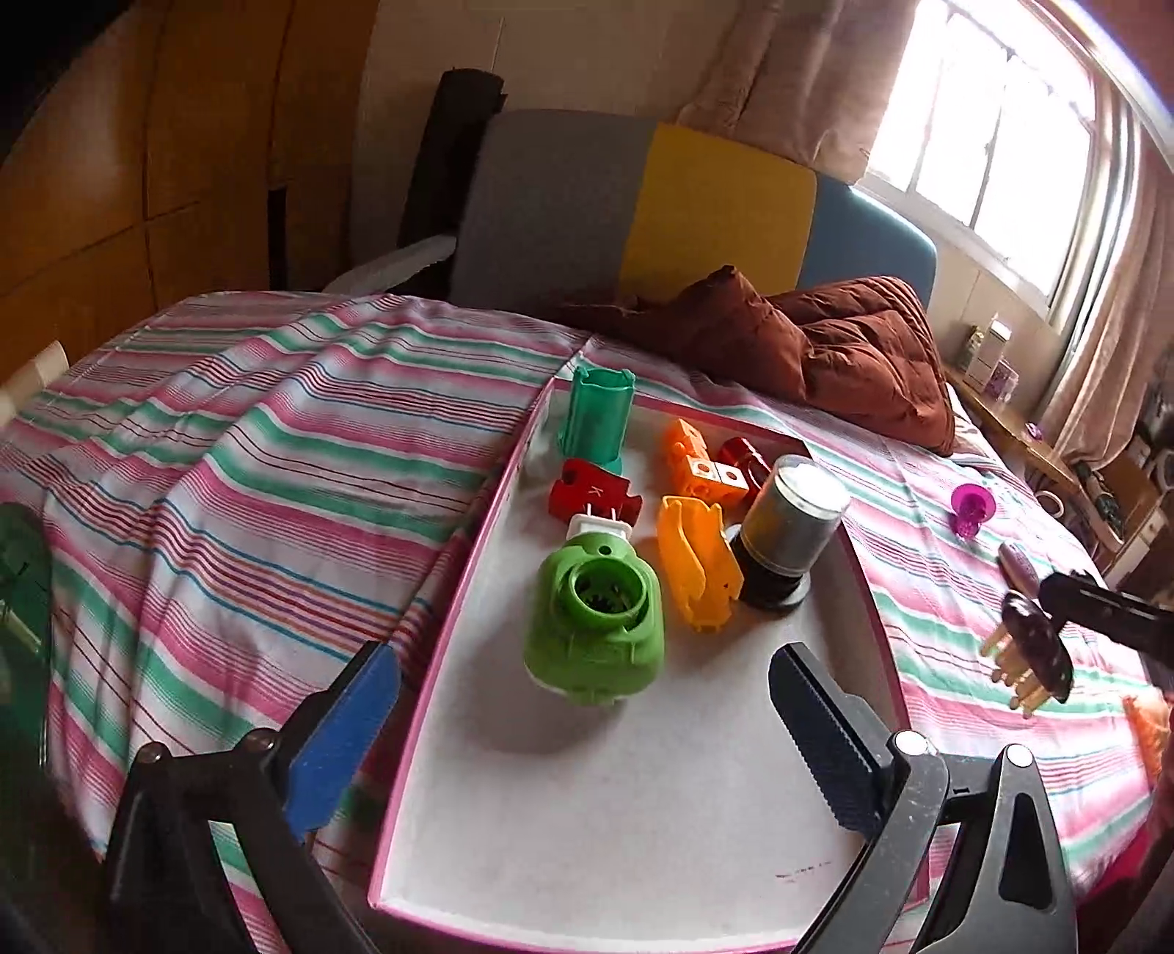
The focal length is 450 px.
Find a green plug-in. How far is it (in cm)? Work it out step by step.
Location: (596, 627)
Edge pixels: (535, 599), (663, 625)
Apparent span = sqrt((663 - 535)**2 + (625 - 599)**2) = 131 px
Actual span ~ 4.7 cm
Depth = focal length * actual span / apparent span = 450 * 4.7 / 131 = 16.1 cm
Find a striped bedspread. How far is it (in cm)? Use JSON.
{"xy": [263, 481], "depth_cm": 22.4}
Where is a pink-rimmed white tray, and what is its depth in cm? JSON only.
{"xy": [666, 820], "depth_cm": 13.2}
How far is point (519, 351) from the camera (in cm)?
38.9
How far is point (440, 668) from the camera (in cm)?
14.0
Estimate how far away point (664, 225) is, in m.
0.789
